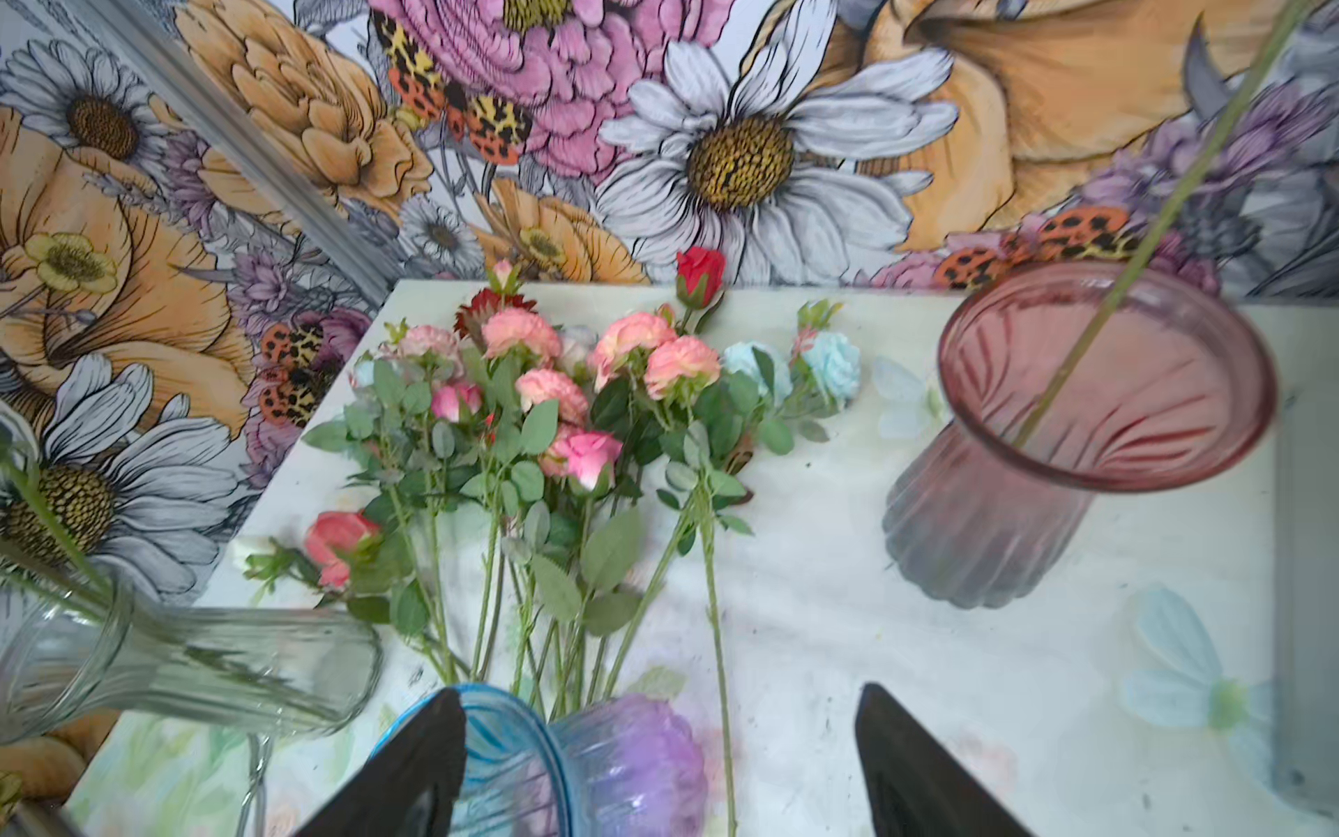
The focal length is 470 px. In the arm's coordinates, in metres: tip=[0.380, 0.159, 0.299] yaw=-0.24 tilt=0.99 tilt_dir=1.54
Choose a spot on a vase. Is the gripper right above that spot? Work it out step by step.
Vase: pixel (1160, 413)
Spot straight below the gripper: (784, 709)
Offset right in the image ≈ 0.168 m
Offset up in the image ≈ 0.094 m
Image right, in the arm's axes = (cos(yaw), sin(yaw)) = (cos(-0.24), sin(-0.24)) = (0.971, -0.238)
Image up, in the arm's axes = (-sin(yaw), cos(yaw)) = (0.238, 0.971)
Move = offset right × image right + offset up × image up = 0.168 × (0.971, -0.238) + 0.094 × (0.238, 0.971) = (0.185, 0.051) m
Target = tip + move = (0.380, 0.159) + (0.185, 0.051) = (0.565, 0.210) m
Length of the move = √(0.185² + 0.051²) = 0.192 m
Lined up (within 0.02 m)? 0.192 ≥ 0.02, so no
